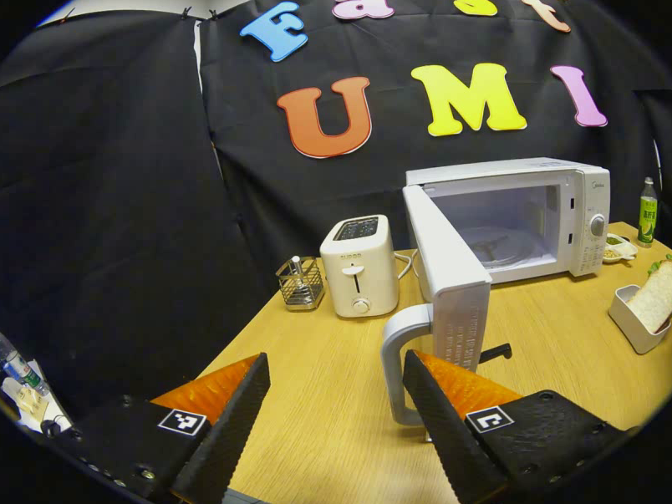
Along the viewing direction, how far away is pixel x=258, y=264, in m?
About 0.913 m
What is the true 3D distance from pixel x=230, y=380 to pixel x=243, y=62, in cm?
About 103.7 cm
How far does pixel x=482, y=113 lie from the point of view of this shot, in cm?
About 64.4 cm
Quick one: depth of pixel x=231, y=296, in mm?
About 825 mm
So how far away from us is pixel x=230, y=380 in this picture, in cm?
About 10.8 cm
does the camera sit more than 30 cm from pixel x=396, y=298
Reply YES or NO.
YES
